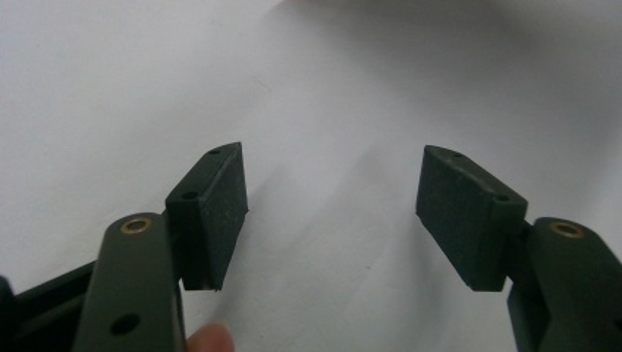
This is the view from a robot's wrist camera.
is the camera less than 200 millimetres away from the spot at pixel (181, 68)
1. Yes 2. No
1
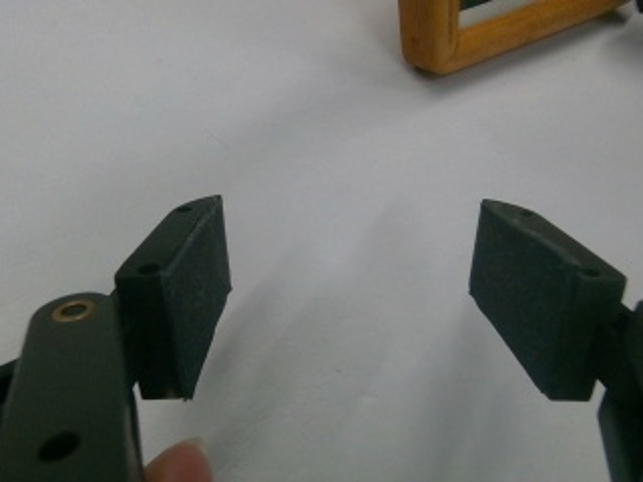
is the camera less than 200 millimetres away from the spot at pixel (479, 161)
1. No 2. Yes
2
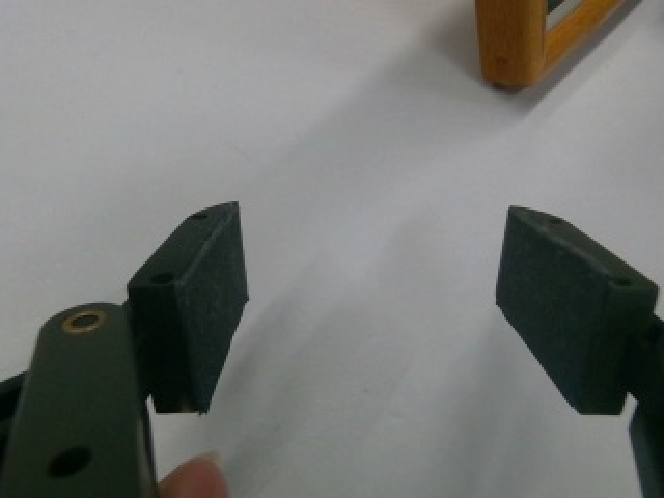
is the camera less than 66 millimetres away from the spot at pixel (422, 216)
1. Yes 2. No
2
